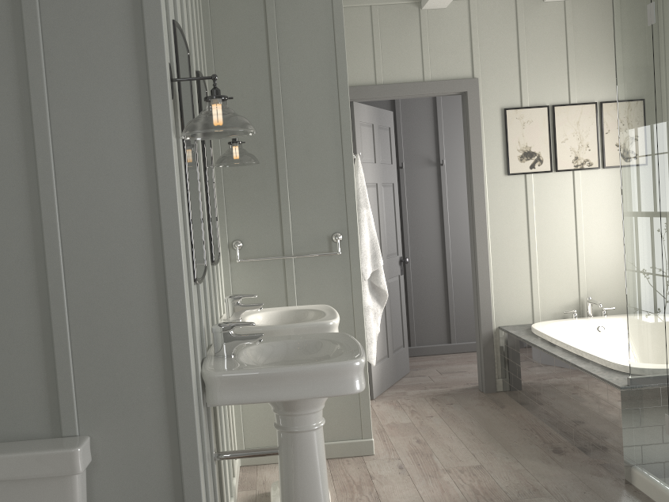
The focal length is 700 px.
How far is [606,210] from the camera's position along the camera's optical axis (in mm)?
5039

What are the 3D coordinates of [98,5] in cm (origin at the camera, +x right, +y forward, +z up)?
(-67, 195, 70)

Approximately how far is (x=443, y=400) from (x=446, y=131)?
2.48 m

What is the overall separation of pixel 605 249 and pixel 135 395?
3.94m

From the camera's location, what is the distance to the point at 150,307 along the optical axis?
2009mm

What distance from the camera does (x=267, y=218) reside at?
379 centimetres

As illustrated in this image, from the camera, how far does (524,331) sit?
4782mm

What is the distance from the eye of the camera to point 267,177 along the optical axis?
3.77 m

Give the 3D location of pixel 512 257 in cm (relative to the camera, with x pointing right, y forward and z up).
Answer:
(124, 499, -5)

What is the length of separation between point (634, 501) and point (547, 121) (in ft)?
8.77

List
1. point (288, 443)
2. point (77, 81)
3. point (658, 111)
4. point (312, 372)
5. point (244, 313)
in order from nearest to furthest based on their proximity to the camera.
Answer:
point (77, 81), point (312, 372), point (288, 443), point (658, 111), point (244, 313)

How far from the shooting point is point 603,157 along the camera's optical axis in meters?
4.99

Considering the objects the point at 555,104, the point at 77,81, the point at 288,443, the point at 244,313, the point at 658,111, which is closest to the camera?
the point at 77,81

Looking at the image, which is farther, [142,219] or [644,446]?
[644,446]

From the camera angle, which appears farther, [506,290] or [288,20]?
[506,290]

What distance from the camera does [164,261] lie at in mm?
1995

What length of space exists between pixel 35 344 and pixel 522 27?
405cm

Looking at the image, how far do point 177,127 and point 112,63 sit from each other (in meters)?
0.28

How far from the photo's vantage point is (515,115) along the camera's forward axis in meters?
4.92

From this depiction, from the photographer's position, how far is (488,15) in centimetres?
487

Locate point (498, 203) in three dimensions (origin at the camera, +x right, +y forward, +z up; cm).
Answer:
(114, 496, 33)

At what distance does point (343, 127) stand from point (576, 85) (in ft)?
6.77

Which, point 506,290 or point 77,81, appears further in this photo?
point 506,290
